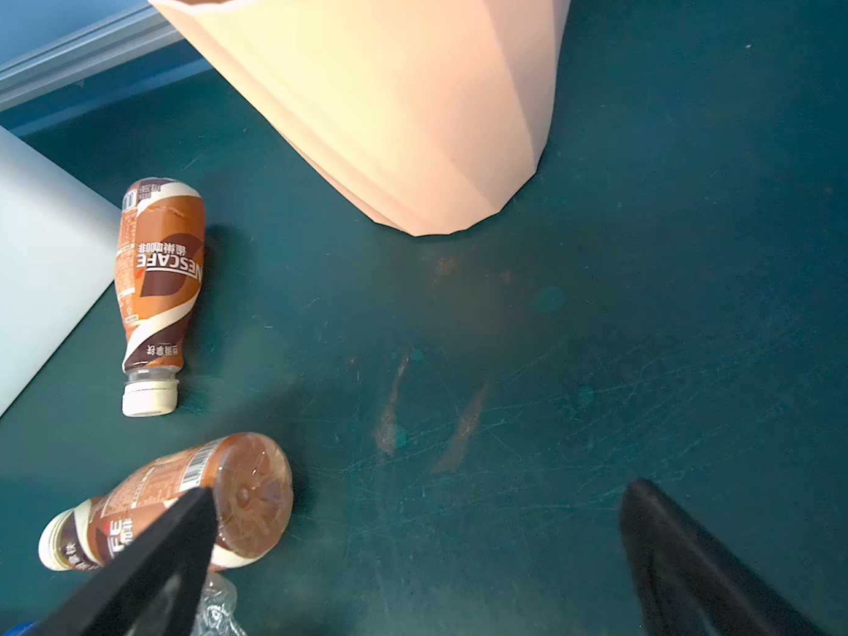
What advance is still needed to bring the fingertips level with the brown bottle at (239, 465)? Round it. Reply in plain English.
The along-axis distance from the fingertips to the brown bottle at (239, 465) works out to 8cm.
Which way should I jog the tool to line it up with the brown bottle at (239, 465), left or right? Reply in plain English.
Relative to my fingers, the brown bottle at (239, 465) is on my left.
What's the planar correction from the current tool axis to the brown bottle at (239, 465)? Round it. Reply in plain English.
The in-plane displacement from the gripper axis to the brown bottle at (239, 465) amounts to 8cm to the left and 8cm down.
